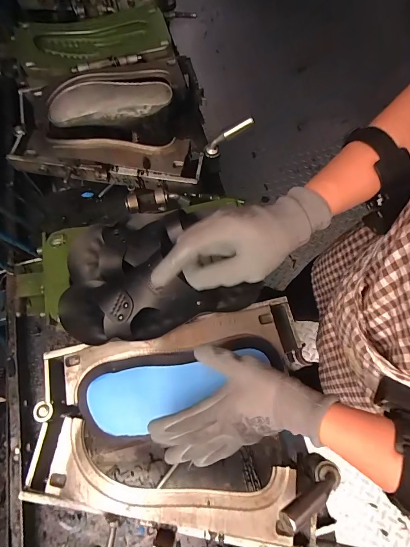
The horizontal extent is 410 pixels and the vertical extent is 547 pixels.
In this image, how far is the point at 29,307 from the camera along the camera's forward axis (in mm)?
509

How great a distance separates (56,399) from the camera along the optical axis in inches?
18.35

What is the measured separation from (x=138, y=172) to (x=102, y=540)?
661 mm

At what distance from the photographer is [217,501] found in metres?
0.401

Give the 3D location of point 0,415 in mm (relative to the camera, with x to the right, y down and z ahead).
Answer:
(-790, 548, 1189)

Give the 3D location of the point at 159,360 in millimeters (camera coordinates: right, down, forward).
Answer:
(-67, 128, 455)

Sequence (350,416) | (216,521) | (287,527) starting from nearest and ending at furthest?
(350,416), (287,527), (216,521)

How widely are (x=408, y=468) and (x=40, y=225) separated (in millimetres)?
796

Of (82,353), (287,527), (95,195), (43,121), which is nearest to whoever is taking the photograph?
(287,527)

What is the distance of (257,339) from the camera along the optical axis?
0.474 meters

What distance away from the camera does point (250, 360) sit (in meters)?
0.361

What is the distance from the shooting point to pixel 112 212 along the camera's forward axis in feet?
2.466

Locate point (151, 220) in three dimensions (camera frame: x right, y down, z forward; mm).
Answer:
(-93, -92, 533)

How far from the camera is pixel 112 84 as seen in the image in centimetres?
68.6

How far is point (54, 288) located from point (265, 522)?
0.449 metres

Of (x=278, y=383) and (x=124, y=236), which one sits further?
(x=124, y=236)

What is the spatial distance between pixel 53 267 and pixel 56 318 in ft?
0.295

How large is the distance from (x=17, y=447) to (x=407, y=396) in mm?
641

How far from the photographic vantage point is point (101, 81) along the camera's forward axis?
687 mm

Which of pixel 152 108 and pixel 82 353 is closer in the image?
pixel 82 353

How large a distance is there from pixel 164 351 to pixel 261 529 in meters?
0.257

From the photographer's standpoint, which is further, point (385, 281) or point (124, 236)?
point (124, 236)

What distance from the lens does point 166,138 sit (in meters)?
0.843
